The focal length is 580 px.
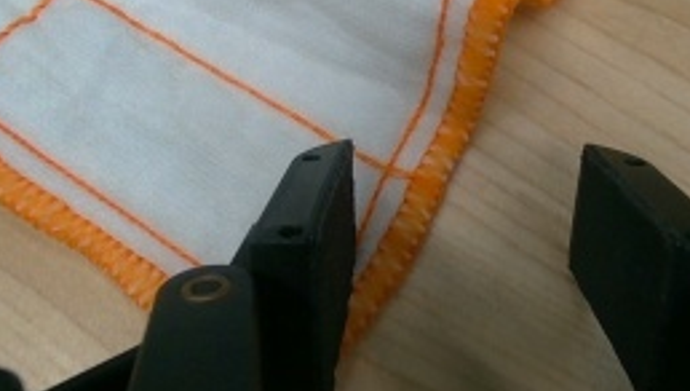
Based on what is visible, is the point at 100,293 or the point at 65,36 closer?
the point at 100,293

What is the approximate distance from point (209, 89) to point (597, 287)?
0.088 metres

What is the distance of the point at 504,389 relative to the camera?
101 millimetres

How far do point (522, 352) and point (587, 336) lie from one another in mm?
12

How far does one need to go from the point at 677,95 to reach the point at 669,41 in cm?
1.4

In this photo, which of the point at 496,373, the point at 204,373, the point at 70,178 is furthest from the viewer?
the point at 70,178

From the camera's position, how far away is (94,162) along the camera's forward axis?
124mm

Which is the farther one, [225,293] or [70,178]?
[70,178]

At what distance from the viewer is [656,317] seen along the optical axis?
0.067m

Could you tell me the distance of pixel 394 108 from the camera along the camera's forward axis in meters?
0.123

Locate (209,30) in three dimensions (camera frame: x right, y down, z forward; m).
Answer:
(-0.030, -0.037, 0.134)

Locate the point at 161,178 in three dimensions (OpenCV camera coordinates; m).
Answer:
(-0.036, -0.004, 0.122)

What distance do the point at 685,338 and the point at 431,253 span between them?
0.167 feet

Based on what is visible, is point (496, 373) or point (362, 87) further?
point (362, 87)

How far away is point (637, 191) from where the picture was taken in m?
0.073

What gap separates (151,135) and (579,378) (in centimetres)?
9.6

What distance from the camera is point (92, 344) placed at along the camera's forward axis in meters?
0.111

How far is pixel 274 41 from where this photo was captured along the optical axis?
13.2 centimetres

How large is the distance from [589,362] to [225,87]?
0.300 feet

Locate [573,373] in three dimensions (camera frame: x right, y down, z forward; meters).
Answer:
(0.040, 0.031, 0.100)

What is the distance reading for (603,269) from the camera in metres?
0.080

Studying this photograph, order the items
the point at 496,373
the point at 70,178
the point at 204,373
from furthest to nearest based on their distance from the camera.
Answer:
1. the point at 70,178
2. the point at 496,373
3. the point at 204,373

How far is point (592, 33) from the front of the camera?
0.411 feet
